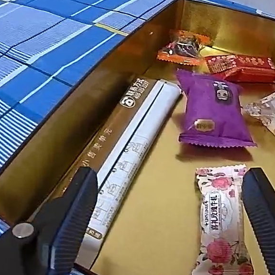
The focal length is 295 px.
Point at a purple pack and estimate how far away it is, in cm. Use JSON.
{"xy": [212, 112], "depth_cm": 20.4}
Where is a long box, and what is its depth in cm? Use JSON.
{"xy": [124, 148], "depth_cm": 18.9}
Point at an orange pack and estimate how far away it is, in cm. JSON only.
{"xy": [183, 47], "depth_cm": 27.6}
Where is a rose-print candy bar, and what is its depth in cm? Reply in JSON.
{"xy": [222, 227], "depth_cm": 14.7}
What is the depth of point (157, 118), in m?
0.22
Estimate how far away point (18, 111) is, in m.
0.22
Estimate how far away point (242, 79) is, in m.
0.27
